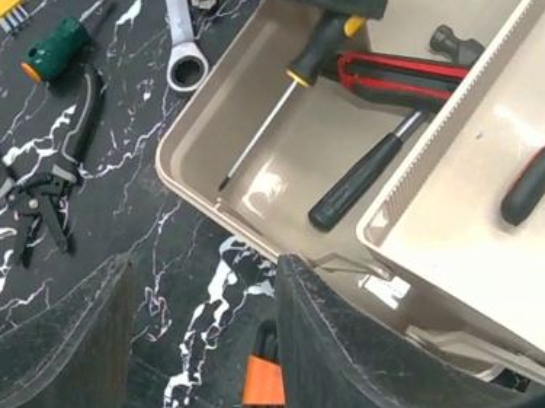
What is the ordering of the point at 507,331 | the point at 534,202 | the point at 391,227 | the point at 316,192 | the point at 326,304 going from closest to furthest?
1. the point at 326,304
2. the point at 507,331
3. the point at 534,202
4. the point at 391,227
5. the point at 316,192

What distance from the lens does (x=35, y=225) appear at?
0.492 meters

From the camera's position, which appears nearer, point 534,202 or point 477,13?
point 534,202

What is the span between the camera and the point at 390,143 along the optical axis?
435 millimetres

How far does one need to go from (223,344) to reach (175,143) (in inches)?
5.87

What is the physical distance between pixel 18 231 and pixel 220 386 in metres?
0.207

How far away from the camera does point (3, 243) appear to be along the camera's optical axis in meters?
0.495

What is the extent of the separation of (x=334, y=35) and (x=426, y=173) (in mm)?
122

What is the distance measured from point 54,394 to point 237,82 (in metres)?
0.332

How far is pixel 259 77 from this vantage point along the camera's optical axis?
40.5 centimetres

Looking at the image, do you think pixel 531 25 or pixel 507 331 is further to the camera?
pixel 531 25

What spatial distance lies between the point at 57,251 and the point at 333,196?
0.219 metres

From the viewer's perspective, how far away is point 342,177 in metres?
0.436

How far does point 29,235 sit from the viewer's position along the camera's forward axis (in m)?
0.490

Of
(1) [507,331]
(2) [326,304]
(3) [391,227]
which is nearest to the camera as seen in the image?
(2) [326,304]

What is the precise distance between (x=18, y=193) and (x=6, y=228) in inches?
1.18

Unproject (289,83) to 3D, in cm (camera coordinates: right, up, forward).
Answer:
(1.1, 8.4, 44.1)

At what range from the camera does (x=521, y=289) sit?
28.3cm

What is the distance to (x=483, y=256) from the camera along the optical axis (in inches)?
11.47

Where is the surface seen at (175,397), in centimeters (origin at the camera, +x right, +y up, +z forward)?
(-6.8, -13.2, 43.1)

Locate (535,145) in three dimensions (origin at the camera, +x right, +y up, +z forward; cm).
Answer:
(12.0, 2.7, 30.1)

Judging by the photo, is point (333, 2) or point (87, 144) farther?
point (87, 144)

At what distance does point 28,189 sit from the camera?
49.9cm
